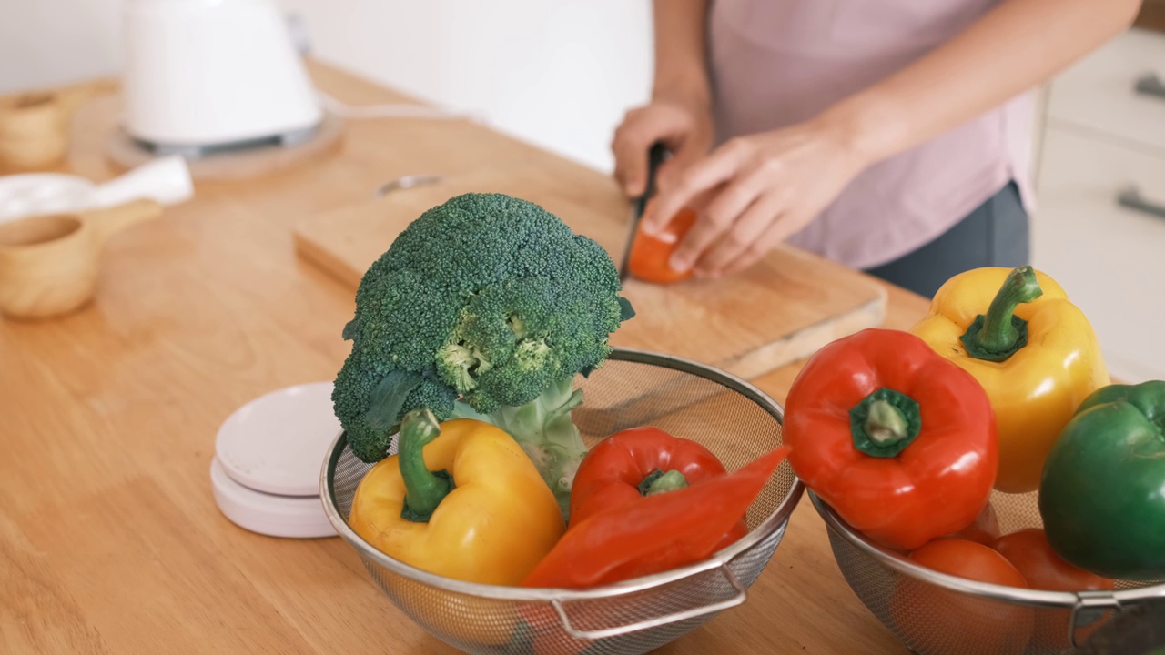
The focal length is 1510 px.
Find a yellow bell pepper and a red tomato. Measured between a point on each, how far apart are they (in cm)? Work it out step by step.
Yellow bell pepper: at (1018, 359), depth ≈ 72.2 cm
Red tomato: at (961, 608), depth ≈ 66.1 cm
Difference in the image plane ≈ 11.6 cm
Depth difference = 72.2 - 66.1 = 6.1 cm
Straight-line distance = √(difference in the image plane² + depth difference²) = √(11.6² + 6.1²) = 13.1 cm
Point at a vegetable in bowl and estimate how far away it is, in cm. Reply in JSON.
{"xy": [481, 328], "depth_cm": 73.1}
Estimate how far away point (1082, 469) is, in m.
0.666
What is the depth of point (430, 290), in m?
0.738
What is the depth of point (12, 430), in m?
0.997
